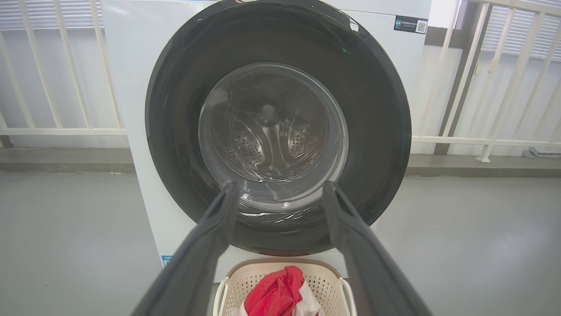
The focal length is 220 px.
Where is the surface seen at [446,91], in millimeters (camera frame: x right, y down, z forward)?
(1107, -408, 1369)

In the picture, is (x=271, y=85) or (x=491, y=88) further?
(x=491, y=88)

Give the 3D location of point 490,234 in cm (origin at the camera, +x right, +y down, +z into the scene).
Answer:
(91.0, 34.8, 86.7)

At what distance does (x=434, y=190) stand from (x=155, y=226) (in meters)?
1.421

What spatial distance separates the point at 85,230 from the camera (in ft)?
2.857

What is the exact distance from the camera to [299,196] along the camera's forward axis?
1.695ft

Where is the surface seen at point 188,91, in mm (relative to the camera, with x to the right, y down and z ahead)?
(-169, -116, 402)

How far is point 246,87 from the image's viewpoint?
43.3 cm

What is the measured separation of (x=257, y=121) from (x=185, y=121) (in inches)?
5.88

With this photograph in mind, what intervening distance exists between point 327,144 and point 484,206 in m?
1.171

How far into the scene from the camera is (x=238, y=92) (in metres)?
0.439

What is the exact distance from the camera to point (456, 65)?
1293 mm

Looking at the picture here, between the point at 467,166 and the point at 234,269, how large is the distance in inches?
66.26

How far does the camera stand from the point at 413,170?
1.462 meters

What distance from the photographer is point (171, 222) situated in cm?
54.4

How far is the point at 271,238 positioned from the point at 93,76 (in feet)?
4.493

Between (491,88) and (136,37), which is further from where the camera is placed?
(491,88)

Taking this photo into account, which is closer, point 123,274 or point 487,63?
point 123,274

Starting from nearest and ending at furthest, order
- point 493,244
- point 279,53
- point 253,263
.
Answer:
point 279,53, point 253,263, point 493,244

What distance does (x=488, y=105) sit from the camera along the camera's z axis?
4.343 feet

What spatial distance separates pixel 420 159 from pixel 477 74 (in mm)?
638

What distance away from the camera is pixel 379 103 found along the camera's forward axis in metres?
0.346

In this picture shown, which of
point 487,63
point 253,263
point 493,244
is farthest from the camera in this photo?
point 487,63
